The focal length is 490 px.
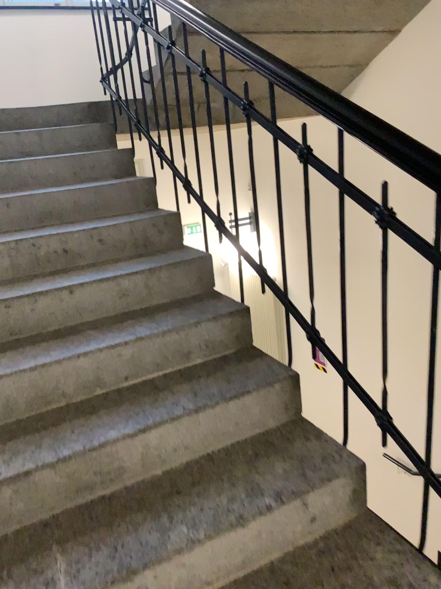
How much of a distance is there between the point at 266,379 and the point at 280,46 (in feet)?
7.37

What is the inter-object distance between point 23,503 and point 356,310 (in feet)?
11.5

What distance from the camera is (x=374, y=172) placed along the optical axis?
3793mm

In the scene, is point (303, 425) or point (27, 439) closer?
point (27, 439)

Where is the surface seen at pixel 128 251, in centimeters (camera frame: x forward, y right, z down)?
(214, -39, -16)

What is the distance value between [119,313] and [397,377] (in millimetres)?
2965

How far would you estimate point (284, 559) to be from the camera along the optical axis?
1.26m

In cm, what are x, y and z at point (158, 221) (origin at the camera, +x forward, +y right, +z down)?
(221, -27, -30)

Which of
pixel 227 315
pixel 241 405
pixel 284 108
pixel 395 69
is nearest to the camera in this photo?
pixel 241 405

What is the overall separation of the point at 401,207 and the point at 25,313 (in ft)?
8.80

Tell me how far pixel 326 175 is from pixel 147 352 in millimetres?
804

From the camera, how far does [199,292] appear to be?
6.62 ft

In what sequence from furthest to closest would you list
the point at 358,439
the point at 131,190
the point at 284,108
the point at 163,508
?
the point at 358,439
the point at 284,108
the point at 131,190
the point at 163,508

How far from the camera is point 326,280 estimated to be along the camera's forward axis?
4.62 m

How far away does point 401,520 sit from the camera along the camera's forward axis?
386 cm

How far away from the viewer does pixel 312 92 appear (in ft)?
3.86

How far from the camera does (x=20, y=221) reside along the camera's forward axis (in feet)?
7.17

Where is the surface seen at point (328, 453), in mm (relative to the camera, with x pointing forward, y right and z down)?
(1382, 306, 463)

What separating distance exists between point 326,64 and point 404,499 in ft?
11.1

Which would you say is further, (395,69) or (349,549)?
(395,69)

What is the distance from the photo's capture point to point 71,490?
1.30 m

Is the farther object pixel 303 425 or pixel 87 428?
pixel 303 425

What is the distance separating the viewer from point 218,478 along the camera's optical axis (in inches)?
53.2
